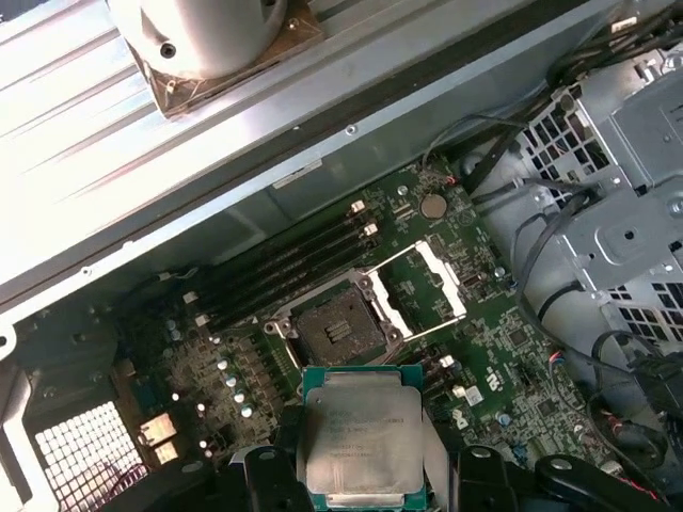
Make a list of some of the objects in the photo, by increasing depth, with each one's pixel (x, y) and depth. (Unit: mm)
1. black cable: [657, 445]; 305 mm
2. black cable: [597, 348]; 317 mm
3. green motherboard: [403, 269]; 338 mm
4. black cable: [575, 285]; 338 mm
5. black RAM slot: [238, 296]; 339 mm
6. black cable: [508, 188]; 355 mm

